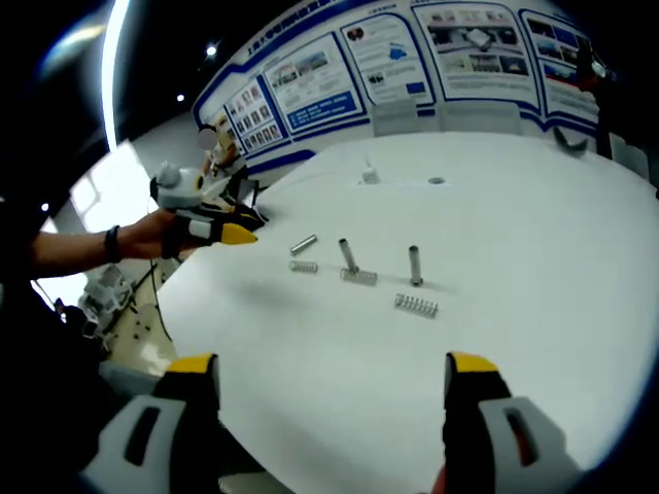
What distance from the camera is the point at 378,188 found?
0.504 meters

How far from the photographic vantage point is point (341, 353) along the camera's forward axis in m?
0.225

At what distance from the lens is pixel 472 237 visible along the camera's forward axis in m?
0.281

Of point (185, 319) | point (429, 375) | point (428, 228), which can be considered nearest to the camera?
point (429, 375)

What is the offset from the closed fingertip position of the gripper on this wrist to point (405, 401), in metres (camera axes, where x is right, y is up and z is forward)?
(0.063, -0.075, 0.034)

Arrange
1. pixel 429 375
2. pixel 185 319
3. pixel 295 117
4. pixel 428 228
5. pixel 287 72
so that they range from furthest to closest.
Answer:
pixel 295 117 → pixel 287 72 → pixel 185 319 → pixel 428 228 → pixel 429 375

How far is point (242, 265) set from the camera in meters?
0.451

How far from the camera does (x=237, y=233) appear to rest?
25.3cm

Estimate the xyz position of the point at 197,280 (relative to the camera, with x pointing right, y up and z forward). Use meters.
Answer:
(-0.354, -0.066, 0.481)

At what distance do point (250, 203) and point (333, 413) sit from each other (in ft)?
1.759

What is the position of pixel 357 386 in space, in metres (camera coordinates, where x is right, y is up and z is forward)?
(0.025, -0.132, 0.188)

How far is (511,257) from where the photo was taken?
0.737 ft

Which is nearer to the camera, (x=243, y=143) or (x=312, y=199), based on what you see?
(x=312, y=199)

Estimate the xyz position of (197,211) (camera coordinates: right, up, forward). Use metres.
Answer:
(-0.219, 0.071, 0.295)

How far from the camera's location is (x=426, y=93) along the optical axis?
4.663 feet

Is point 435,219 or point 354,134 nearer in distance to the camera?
point 435,219

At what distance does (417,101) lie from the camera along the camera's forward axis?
1.534m

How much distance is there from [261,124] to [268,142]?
32.7cm

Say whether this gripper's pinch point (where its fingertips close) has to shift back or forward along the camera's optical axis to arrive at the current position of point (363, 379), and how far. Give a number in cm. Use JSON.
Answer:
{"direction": "forward", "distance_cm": 6.7}

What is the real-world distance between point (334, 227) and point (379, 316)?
0.231 metres

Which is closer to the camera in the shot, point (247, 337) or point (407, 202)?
point (247, 337)

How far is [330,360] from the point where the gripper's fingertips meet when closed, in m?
0.112

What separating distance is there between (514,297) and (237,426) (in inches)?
14.21

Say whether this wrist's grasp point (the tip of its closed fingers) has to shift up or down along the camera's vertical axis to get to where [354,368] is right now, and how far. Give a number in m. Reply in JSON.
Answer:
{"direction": "down", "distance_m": 0.058}

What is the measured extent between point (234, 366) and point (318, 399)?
0.138 m

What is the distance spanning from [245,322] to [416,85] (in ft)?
7.172

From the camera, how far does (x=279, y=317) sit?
0.298m
